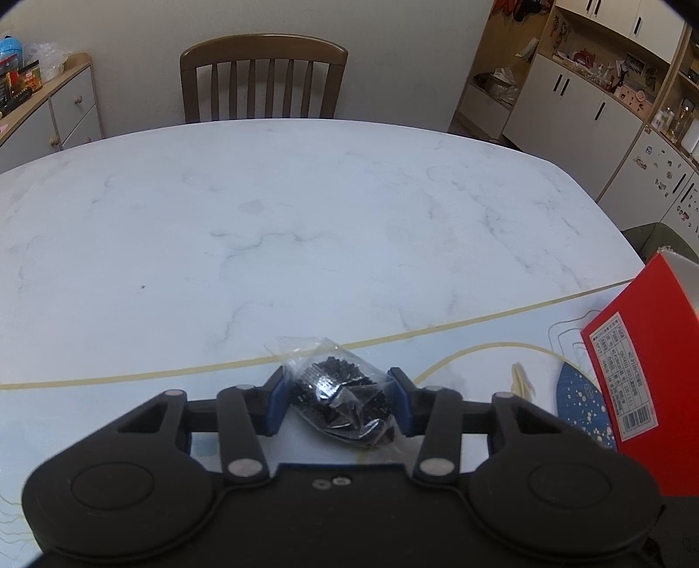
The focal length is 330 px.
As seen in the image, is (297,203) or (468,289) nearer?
(468,289)

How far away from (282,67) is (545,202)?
78.1 centimetres

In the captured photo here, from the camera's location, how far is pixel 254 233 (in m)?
0.228

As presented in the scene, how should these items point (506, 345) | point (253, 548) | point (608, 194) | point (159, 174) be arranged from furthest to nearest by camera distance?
point (608, 194)
point (159, 174)
point (506, 345)
point (253, 548)

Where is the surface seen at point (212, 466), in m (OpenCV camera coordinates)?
(-0.064, 0.081, 0.134)

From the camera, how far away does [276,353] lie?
17.8 centimetres

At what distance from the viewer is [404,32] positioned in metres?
0.777

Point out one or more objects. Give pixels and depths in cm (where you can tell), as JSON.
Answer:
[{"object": "white marble-patterned desk", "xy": [306, 218], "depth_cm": 24.8}, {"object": "white barcode label", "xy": [624, 379]}]

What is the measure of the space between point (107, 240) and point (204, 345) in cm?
12.9

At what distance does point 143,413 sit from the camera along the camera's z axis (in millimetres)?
76

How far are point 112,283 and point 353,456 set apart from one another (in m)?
0.188

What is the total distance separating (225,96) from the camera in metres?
0.745

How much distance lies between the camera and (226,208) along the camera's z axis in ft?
0.788

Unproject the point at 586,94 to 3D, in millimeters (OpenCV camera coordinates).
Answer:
(1544, -1300, 1316)

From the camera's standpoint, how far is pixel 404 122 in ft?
3.559

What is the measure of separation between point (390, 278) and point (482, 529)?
0.632 ft

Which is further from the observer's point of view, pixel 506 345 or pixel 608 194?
pixel 608 194

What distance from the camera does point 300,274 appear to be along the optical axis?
21.4 centimetres
